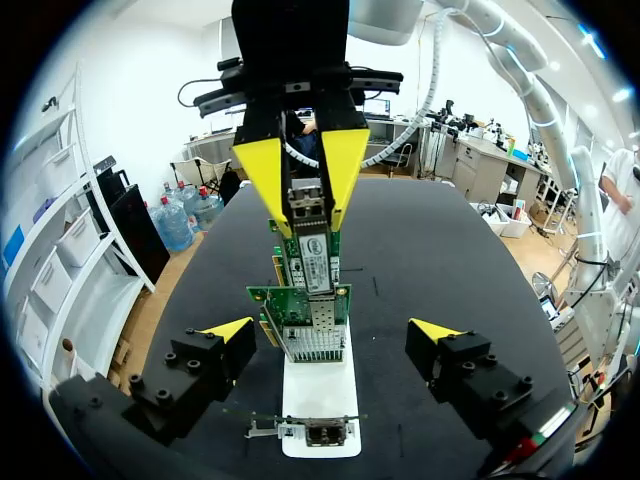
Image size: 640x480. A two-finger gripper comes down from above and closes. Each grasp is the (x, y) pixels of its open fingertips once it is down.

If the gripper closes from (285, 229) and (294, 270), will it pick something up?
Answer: Yes

